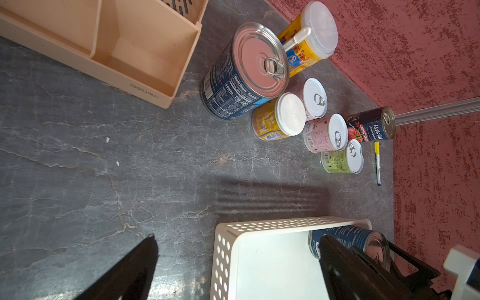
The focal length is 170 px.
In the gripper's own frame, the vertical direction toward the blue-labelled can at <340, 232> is down.
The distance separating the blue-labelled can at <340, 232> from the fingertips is 31.3 cm.
